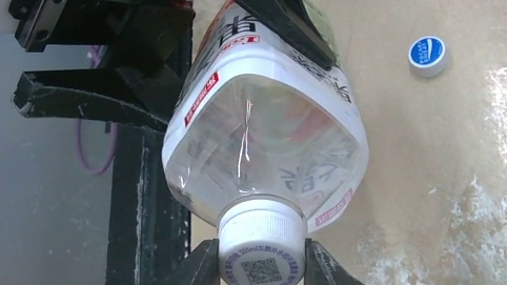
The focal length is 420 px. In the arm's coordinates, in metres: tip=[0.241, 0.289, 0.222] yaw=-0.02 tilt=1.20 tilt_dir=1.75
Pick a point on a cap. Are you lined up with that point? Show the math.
Cap: at (262, 230)
Going straight down, the gripper lands at: (263, 249)
Gap right in the picture ≈ 0.009 m
Gap up in the picture ≈ 0.003 m
Picture right, in the arm's axes = (cos(yaw), sin(yaw)) = (cos(-0.02), sin(-0.02)) = (1.000, -0.020)
Picture up, in the arm's axes = (-sin(yaw), cos(yaw)) = (0.020, 1.000)
Move = gap right × picture right + gap up × picture up = 0.009 × (1.000, -0.020) + 0.003 × (0.020, 1.000) = (0.009, 0.003) m
Goal = tip + move = (0.241, 0.289) + (0.009, 0.003) = (0.250, 0.292) m
Distance to move = √(0.009² + 0.003²) = 0.009 m
Lined up (within 0.02 m)? 0.009 < 0.02, so yes
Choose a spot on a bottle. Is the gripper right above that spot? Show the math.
Bottle: at (266, 148)
Going straight down, the gripper lands at: (263, 249)
Gap right in the picture ≈ 0.005 m
Gap up in the picture ≈ 0.036 m
Picture right, in the arm's axes = (cos(yaw), sin(yaw)) = (cos(-0.02), sin(-0.02)) = (1.000, -0.020)
Picture up, in the arm's axes = (-sin(yaw), cos(yaw)) = (0.020, 1.000)
Move = gap right × picture right + gap up × picture up = 0.005 × (1.000, -0.020) + 0.036 × (0.020, 1.000) = (0.006, 0.036) m
Goal = tip + move = (0.241, 0.289) + (0.006, 0.036) = (0.247, 0.325) m
Distance to move = √(0.006² + 0.036²) = 0.036 m
Lined up (within 0.02 m)? 0.036 ≥ 0.02, so no
